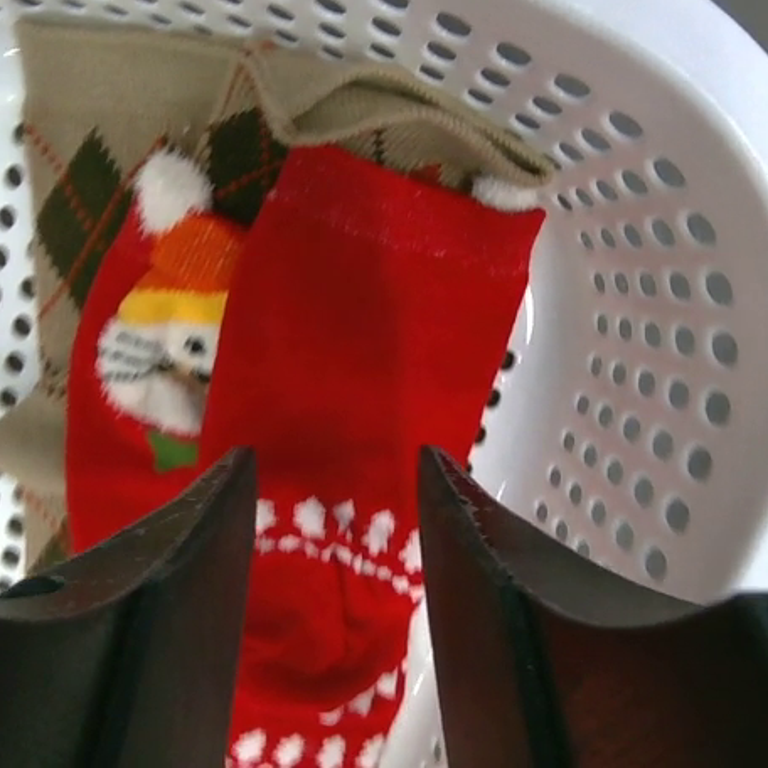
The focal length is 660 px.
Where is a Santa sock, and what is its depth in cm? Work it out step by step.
Location: (145, 339)
Edges: (74, 341), (211, 366)
Size in the image = √((211 − 74)² + (366 − 341)²) = 139 px
True size ≈ 3.7 cm
Distance from the camera = focal length × true size ÷ size in the image = 660 × 3.7 ÷ 139 = 17.6 cm
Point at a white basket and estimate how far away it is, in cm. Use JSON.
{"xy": [669, 418], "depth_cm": 14.0}
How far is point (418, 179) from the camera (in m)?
0.163
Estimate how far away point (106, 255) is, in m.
0.169
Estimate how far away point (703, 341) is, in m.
0.129
